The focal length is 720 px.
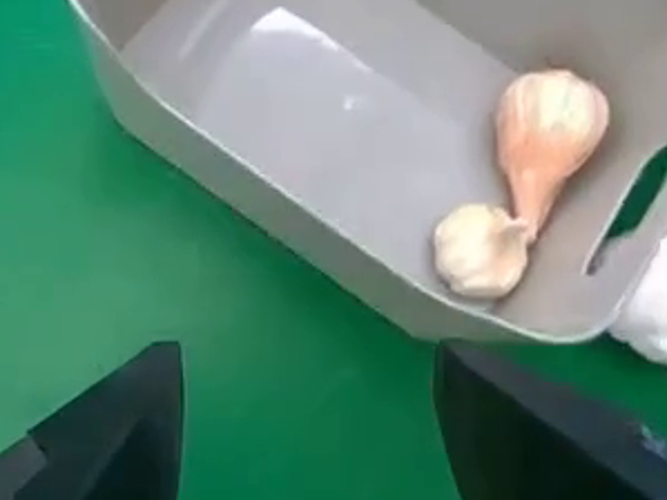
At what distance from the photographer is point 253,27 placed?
0.987 ft

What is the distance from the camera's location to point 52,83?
27.5 centimetres

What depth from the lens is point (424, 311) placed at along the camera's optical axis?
0.809ft

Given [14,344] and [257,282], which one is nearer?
[14,344]

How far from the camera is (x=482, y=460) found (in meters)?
0.092

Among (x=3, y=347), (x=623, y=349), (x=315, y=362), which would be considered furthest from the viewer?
(x=623, y=349)

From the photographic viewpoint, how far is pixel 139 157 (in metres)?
0.277

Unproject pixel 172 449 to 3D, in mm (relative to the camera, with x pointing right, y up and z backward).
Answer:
(-21, -26, -92)

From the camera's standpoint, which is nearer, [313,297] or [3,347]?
[3,347]

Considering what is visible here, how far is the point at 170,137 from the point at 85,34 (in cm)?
4.9

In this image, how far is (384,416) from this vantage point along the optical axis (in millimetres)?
277

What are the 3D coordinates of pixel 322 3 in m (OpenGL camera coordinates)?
(-0.006, 0.106, -0.312)

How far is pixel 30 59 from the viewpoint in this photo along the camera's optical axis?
0.901ft

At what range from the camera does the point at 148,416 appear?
7.9 cm

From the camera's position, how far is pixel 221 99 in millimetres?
290

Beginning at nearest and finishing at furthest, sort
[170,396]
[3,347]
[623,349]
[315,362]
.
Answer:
[170,396] < [3,347] < [315,362] < [623,349]

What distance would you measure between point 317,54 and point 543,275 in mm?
127

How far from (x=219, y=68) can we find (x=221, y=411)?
0.137m

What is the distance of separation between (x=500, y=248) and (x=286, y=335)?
0.086 metres

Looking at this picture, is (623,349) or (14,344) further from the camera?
(623,349)

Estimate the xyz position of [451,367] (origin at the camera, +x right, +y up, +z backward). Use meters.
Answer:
(0.016, -0.016, -0.102)

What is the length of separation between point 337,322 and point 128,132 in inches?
4.36

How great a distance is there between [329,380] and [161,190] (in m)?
0.097
